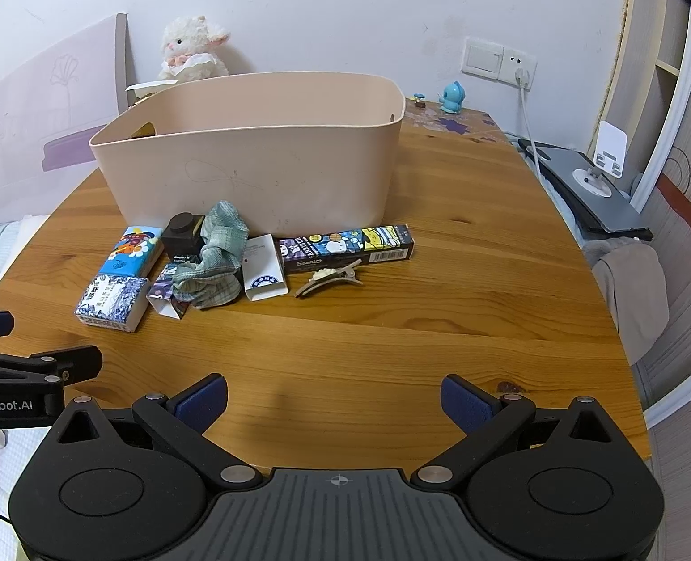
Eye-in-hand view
nearer of the grey stand at (x=591, y=187) and the beige plastic bin at (x=260, y=165) ... The beige plastic bin
sensor-to-point at (x=143, y=130) distance ... 0.318 m
Euclidean distance the blue figurine at (x=453, y=98) to the point at (x=237, y=151) ... 0.544 m
depth of the white card box at (x=264, y=268) ... 0.260 m
the hair clip at (x=330, y=277) / the point at (x=354, y=460) distance ... 0.134 m
measured distance the beige plastic bin at (x=260, y=165) to the long cartoon box at (x=345, y=249) ... 0.094 m
